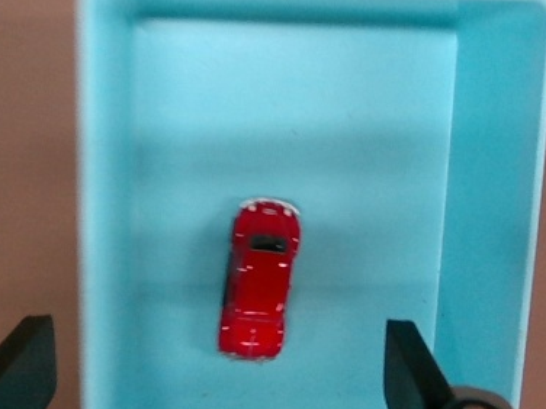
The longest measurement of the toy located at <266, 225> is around 11 centimeters.
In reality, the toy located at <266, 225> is 4 centimeters wide.
